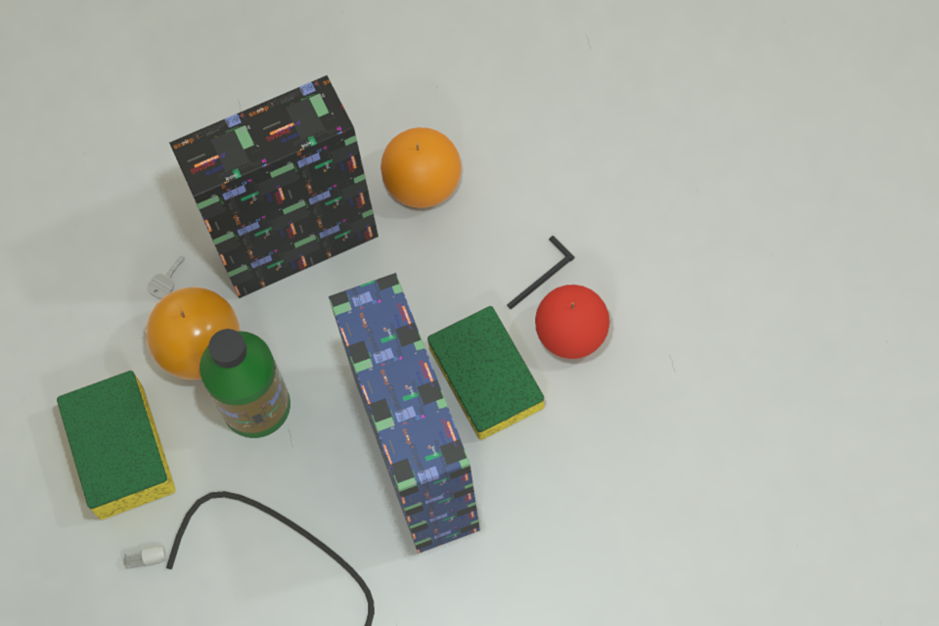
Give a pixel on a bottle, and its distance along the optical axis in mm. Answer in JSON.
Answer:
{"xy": [245, 382], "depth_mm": 1337}

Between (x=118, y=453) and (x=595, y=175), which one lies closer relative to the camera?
(x=118, y=453)

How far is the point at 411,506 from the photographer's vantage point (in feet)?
4.133

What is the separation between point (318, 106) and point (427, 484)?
336 mm

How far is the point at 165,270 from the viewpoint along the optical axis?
1.508 metres

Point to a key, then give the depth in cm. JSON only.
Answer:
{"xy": [163, 281], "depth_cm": 150.0}

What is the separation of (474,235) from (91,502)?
0.429 metres

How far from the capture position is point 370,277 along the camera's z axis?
4.906 feet

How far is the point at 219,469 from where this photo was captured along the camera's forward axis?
4.683ft

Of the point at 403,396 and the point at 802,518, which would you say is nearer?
the point at 403,396

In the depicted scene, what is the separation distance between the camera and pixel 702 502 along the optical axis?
1.395m

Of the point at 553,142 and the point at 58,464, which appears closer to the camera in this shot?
the point at 58,464

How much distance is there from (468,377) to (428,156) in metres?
0.209

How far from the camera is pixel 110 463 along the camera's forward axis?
139.1 centimetres

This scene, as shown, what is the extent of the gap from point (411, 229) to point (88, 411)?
0.343 metres

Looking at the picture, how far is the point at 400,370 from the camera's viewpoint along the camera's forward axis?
1251 millimetres

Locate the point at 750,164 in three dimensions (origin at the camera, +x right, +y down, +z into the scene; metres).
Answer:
(0.269, -0.142, 1.524)

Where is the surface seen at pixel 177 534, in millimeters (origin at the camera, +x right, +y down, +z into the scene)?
(-257, 195, 1400)

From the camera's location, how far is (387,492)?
4.631 ft
